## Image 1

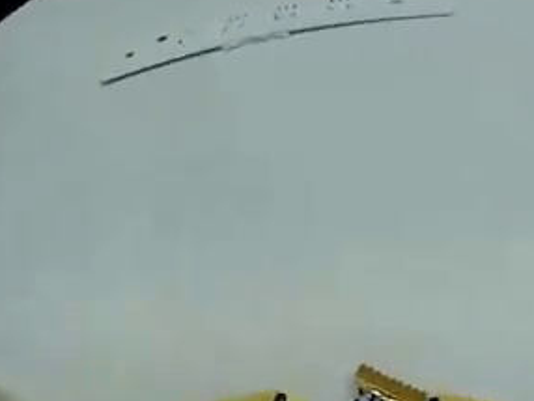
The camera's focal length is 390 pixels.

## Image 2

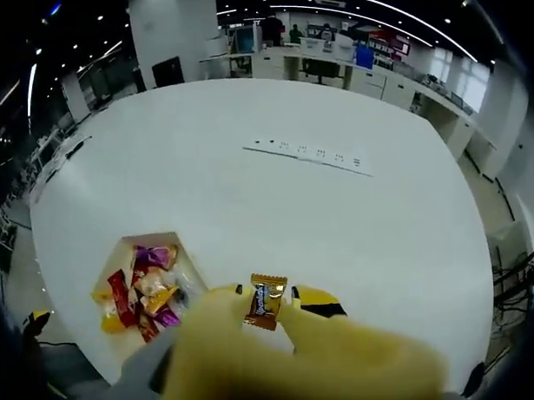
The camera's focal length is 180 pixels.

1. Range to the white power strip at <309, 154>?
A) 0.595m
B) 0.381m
B)
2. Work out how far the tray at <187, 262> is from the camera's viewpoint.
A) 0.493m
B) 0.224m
B)
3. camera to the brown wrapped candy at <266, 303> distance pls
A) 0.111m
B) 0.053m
A)
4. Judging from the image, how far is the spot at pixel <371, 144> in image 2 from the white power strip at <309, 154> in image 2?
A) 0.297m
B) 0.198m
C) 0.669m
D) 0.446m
B)
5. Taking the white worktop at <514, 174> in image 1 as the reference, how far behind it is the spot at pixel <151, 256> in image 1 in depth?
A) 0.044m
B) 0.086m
A)
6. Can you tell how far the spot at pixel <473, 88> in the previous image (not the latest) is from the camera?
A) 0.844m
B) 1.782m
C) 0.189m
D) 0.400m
C)
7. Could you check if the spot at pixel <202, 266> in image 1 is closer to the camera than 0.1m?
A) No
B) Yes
A)
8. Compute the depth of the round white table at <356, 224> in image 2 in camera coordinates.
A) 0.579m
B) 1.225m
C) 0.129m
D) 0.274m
D)
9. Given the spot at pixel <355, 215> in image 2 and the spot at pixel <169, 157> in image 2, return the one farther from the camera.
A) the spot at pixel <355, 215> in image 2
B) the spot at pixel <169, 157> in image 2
B)
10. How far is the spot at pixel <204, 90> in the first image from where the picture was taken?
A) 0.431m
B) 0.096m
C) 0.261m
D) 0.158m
C)
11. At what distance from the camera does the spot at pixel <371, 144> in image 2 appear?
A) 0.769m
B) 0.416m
B)
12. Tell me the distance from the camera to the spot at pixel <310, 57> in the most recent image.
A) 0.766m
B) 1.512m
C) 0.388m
B)
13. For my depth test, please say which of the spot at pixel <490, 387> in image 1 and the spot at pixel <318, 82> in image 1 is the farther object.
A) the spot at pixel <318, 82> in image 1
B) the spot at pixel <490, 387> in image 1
A)
